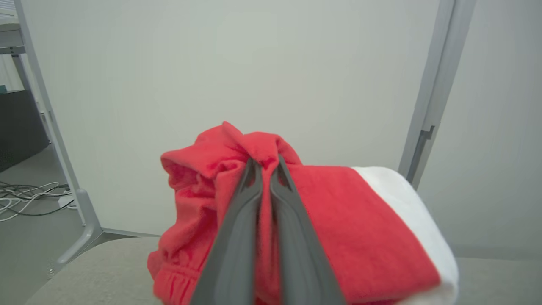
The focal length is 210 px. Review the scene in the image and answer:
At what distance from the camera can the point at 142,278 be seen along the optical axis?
0.279 meters

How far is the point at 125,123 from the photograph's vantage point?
0.552 m

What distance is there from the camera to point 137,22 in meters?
0.454

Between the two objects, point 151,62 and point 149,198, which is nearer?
point 151,62

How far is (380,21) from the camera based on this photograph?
0.414 metres

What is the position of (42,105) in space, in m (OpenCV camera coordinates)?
(-0.653, -0.111, 0.552)

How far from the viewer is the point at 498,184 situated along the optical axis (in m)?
0.512

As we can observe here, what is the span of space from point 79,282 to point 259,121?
0.428 m

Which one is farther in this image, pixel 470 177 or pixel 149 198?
pixel 149 198

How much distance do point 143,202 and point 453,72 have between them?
903mm

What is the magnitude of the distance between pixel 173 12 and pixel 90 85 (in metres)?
0.300

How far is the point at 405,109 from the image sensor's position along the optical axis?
18.59 inches

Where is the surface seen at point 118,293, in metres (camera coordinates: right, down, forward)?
(-0.202, 0.196, 0.258)

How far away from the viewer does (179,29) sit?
0.453 metres

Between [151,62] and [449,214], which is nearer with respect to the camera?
[151,62]

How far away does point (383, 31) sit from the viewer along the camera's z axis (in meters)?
0.420

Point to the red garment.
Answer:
[338, 228]

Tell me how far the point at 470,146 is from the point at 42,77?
112.1cm
